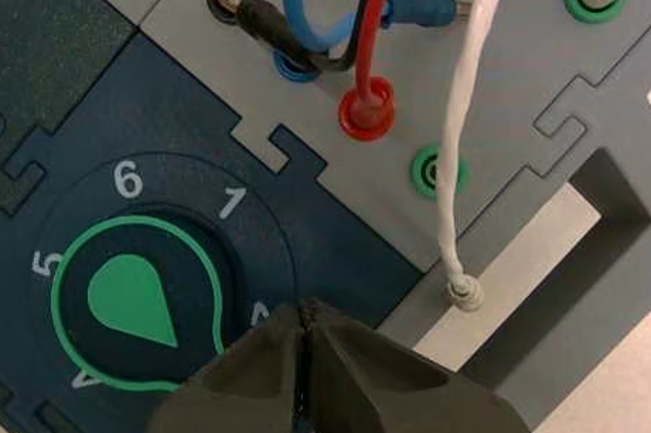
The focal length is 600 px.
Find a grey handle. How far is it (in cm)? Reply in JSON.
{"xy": [590, 261], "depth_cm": 15.8}
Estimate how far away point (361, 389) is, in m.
0.089
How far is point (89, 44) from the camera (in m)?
0.160
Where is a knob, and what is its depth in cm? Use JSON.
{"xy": [137, 303], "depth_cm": 14.2}
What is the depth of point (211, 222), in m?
0.158
